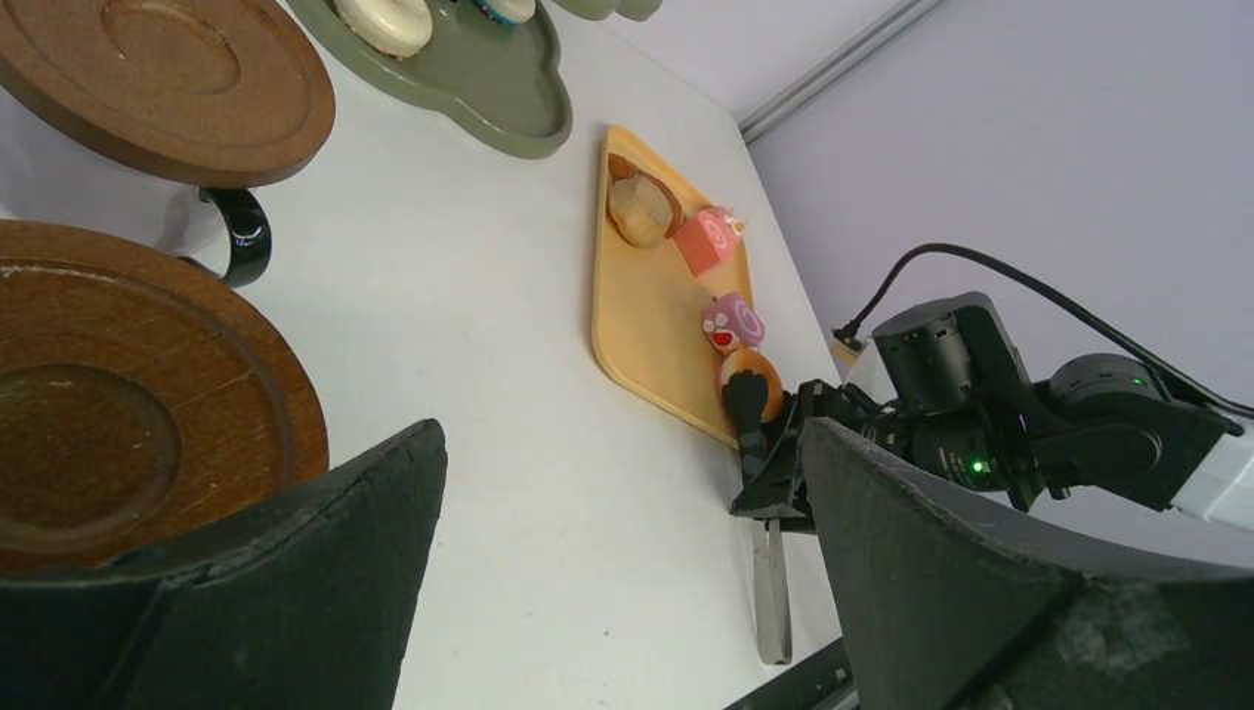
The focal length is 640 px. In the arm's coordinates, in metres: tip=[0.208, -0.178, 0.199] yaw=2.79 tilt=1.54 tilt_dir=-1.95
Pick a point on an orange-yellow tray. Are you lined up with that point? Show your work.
Orange-yellow tray: pixel (660, 358)
Spot straight below the gripper: (284, 602)
Gap right in the picture: about 0.232 m
Gap up in the picture: about 0.246 m
Picture right, in the arm's axes = (cos(yaw), sin(yaw)) = (cos(2.79), sin(2.79)) = (-0.939, 0.344)
Picture up, in the arm's axes = (-sin(yaw), cos(yaw)) = (-0.344, -0.939)
Move = gap right * picture right + gap up * picture up = 0.232 * (-0.939, 0.344) + 0.246 * (-0.344, -0.939) = (-0.302, -0.151) m
Target = tip + move = (0.208, -0.178) + (-0.302, -0.151) = (-0.094, -0.329) m
Length of the move = sqrt((-0.302)^2 + (-0.151)^2) = 0.338 m
Lined up (within 0.02 m)? 0.338 >= 0.02, so no
